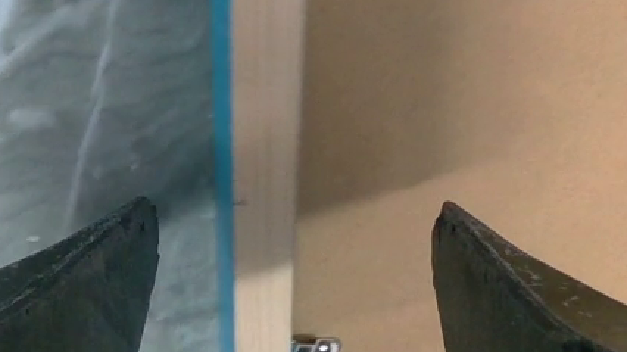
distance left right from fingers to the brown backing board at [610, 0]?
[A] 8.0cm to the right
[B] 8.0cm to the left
[A]
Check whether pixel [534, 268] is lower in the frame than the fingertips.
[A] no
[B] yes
[B]
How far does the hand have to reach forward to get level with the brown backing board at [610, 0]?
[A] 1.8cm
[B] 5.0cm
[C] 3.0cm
[B]
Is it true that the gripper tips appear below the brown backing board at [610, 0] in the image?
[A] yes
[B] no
[A]
